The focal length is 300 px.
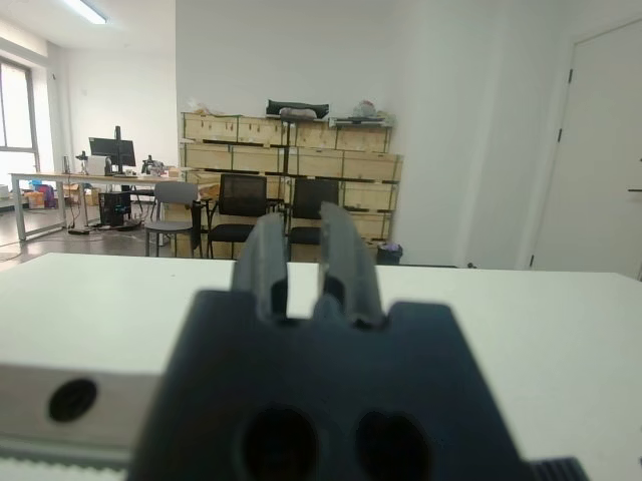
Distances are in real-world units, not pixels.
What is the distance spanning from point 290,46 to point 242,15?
493 millimetres

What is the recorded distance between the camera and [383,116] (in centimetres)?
263.7

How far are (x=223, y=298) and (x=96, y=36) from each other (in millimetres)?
5451

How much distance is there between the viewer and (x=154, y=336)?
0.350 metres

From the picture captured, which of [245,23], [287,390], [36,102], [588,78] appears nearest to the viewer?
[287,390]

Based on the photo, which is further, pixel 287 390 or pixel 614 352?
pixel 614 352

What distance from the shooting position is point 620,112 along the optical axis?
1661mm

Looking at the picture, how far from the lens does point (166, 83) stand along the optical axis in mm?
4197

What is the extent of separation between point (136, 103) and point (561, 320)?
5.217 metres

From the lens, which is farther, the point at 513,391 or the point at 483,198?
the point at 483,198

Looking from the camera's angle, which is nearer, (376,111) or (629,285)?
(629,285)

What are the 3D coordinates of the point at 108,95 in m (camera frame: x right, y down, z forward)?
(-2.838, -2.139, 4.293)

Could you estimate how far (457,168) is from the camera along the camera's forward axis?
242.5 centimetres

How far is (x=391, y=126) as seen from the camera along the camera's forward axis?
265.7 cm

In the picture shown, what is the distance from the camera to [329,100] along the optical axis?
2783 mm

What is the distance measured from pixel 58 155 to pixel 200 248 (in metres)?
3.693

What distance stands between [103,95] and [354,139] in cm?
394.2

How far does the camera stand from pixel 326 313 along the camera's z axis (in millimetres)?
68

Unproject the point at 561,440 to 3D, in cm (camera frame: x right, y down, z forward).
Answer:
(21.6, 16.7, 23.9)

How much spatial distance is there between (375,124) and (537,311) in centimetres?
241.0

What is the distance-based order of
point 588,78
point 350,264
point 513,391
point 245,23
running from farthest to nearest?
point 245,23, point 588,78, point 513,391, point 350,264

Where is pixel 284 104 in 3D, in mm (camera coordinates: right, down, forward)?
(-169, -1232, 2652)

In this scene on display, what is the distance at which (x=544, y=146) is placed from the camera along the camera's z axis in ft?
7.277
